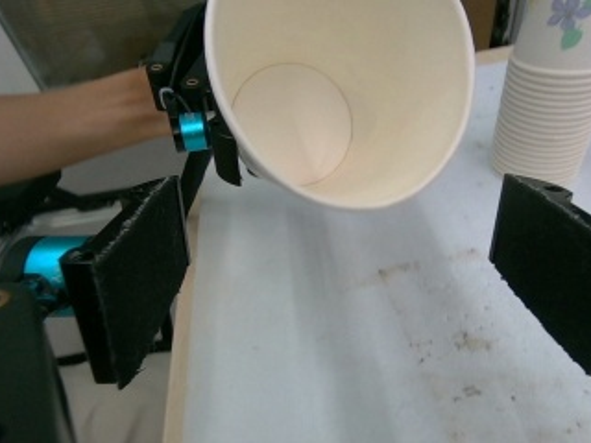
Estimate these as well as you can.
What depth does the camera see the point at (91, 222) at? Round it.
Estimated at 1.51 m.
Compute the norm of the vector from the point at (281, 303) to the point at (76, 155). Round it.
Looks like 0.24 m.
I want to know how far the point at (429, 357) is from the camera. Round it.
About 0.23 m.
Please report the distance between the lens and the point at (76, 155). Round it.
0.37 m.
